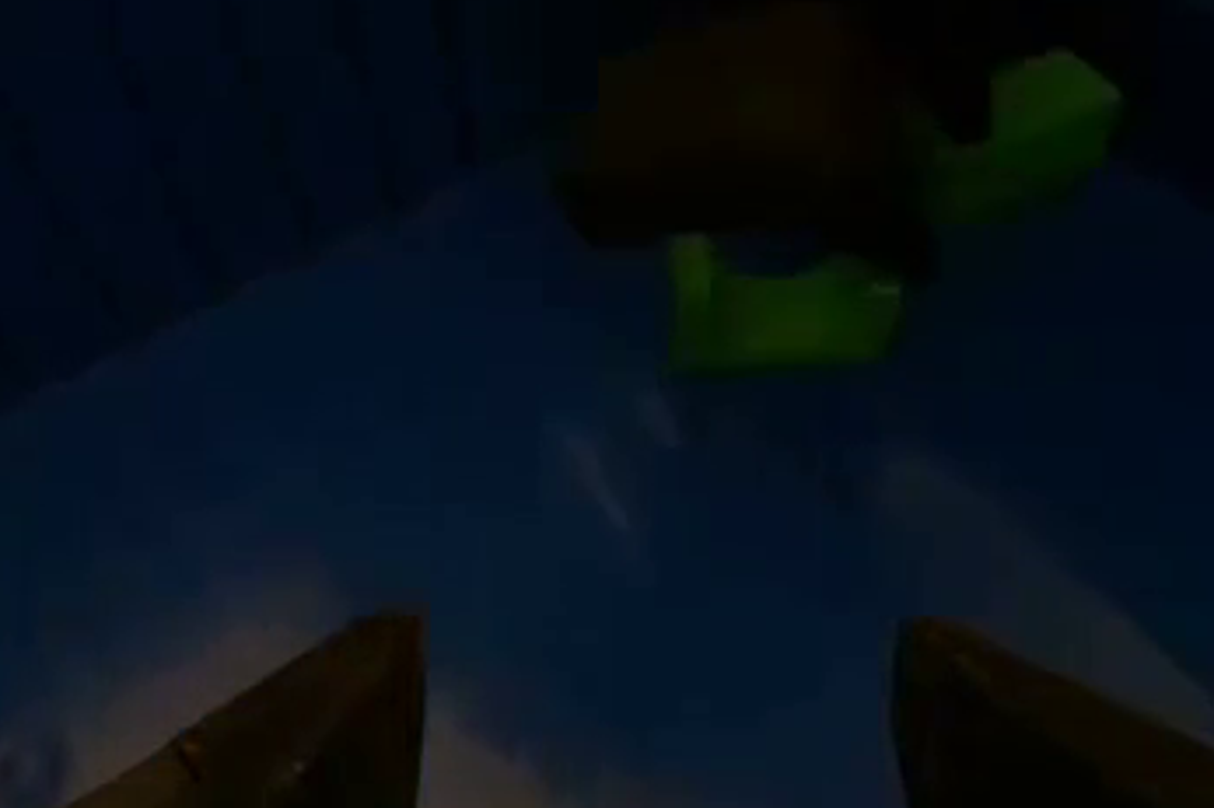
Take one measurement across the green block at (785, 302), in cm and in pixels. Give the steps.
Real span ≈ 6.2 cm
Edge pixels: (676, 302), (900, 302)
Apparent span = 900 − 676 = 224 px
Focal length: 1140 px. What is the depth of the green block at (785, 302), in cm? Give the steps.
Distance from the camera = focal length × real span / apparent span = 1140 × 6.2 / 224 = 31.6 cm
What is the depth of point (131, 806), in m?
0.068
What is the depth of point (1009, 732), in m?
0.083
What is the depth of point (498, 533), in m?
0.304
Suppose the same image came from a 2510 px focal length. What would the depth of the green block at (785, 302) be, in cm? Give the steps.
Distance from the camera = focal length × real span / apparent span = 2510 × 6.2 / 224 = 69.5 cm
